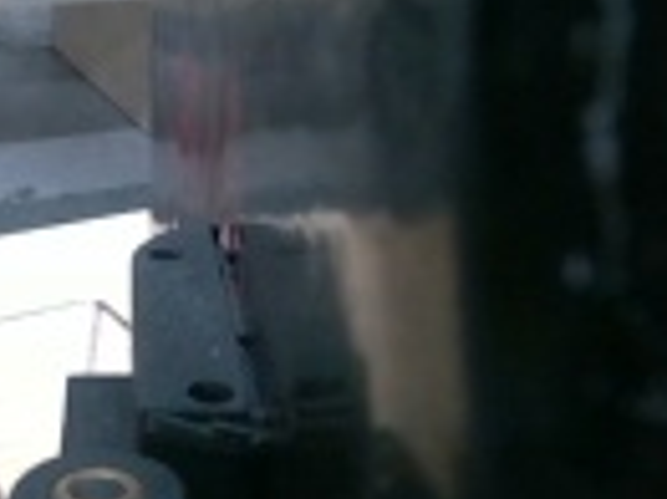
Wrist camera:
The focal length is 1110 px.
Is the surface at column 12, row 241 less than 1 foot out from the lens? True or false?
false

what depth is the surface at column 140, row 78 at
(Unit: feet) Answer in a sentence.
The depth of the surface at column 140, row 78 is 6.8 feet.

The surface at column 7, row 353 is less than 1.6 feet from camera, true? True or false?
true

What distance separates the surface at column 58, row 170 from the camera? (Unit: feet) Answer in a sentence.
Seen from the camera, the surface at column 58, row 170 lies at a depth of 6.3 feet.

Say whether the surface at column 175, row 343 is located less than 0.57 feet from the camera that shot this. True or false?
true

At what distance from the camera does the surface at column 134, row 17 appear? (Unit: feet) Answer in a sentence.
The range from the camera to the surface at column 134, row 17 is 6.7 feet.

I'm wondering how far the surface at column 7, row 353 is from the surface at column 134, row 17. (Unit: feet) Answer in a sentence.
From the surface at column 134, row 17 to the surface at column 7, row 353 it is 5.7 feet.

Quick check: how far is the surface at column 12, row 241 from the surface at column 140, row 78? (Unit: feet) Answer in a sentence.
The surface at column 140, row 78 lies at a distance from the surface at column 12, row 241 of about 4.9 feet.

